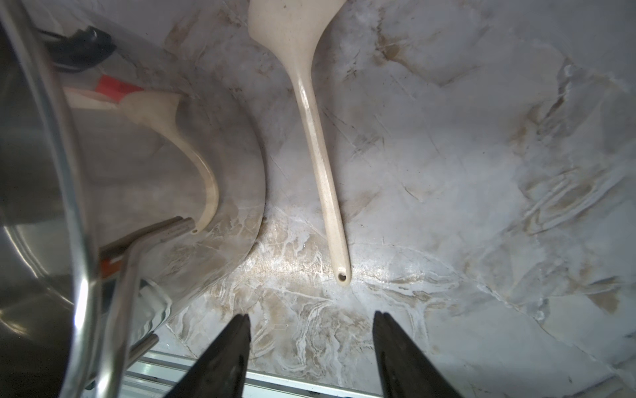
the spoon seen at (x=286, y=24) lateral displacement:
2.1 cm left
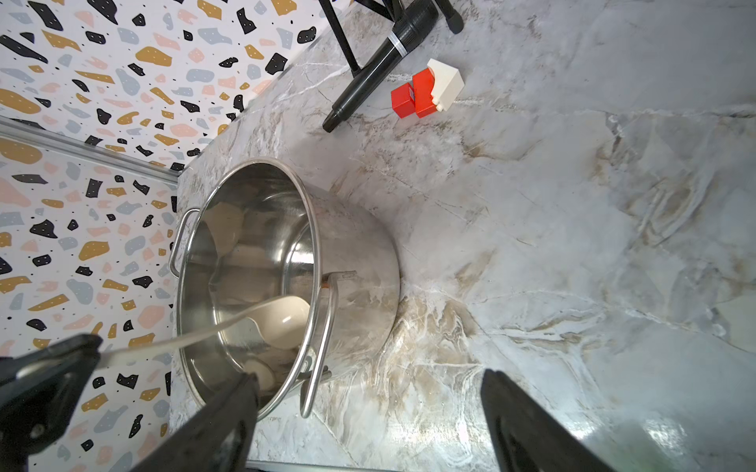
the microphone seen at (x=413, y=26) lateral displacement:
5.5 cm right
